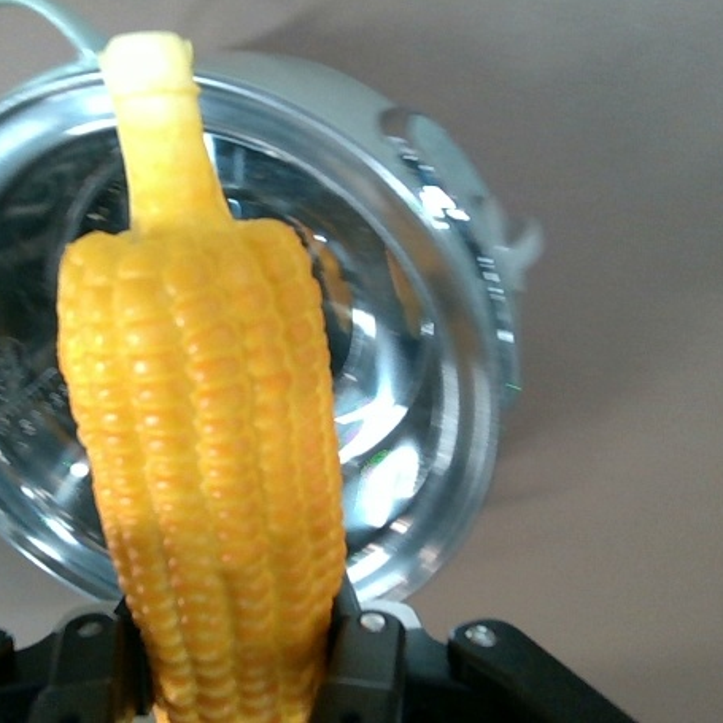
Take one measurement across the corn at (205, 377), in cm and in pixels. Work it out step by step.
Physical size ≈ 4.5 cm
Edge pixels: (71, 392), (328, 365)
Size in the image = sqrt((328 - 71)^2 + (392 - 365)^2) = 258 px
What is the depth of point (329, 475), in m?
0.117
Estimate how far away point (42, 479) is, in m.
0.294
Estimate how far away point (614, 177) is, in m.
0.283
